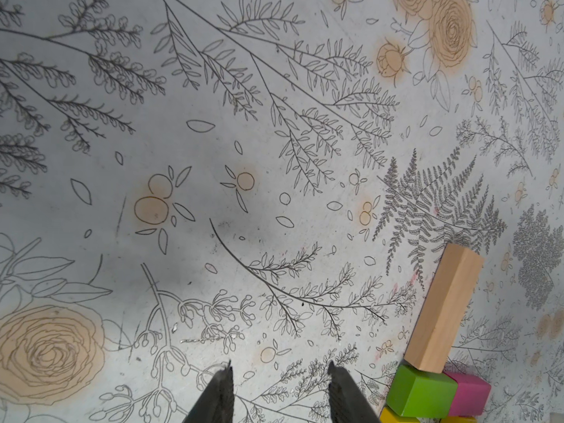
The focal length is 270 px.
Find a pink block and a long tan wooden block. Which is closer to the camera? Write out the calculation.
Pink block: at (472, 393), depth ~ 22.9 cm
Long tan wooden block: at (456, 276), depth ~ 18.7 cm
Comparison: 18.7 < 22.9
Closer to the camera: long tan wooden block
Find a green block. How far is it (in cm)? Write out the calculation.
Location: (422, 392)
Edges: (415, 416), (427, 372)
Size in pixels = sqrt((427 - 415)**2 + (416 - 372)**2) = 46 px
Actual size ~ 3.2 cm
Depth = focal length * actual size / size in pixels = 270 * 3.2 / 46 = 18.8 cm
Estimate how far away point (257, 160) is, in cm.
12.4
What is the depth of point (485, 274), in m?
0.230
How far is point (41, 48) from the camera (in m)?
0.086
